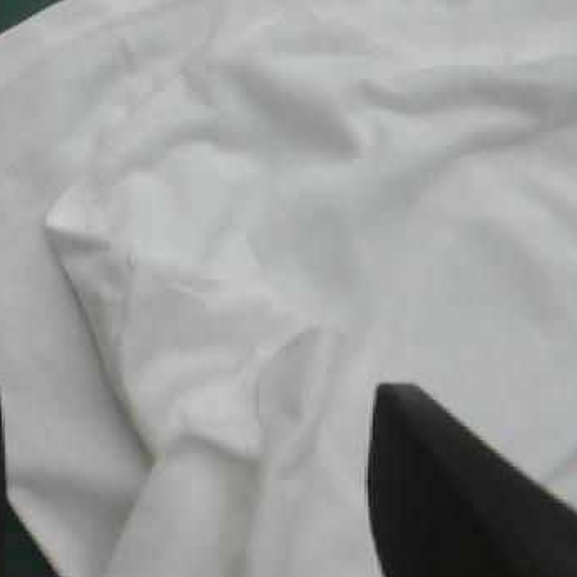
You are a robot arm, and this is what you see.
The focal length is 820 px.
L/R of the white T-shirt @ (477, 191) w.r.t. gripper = right
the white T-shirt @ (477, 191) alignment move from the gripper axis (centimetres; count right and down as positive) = (11.6, 3.2)
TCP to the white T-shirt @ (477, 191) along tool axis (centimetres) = 20.9
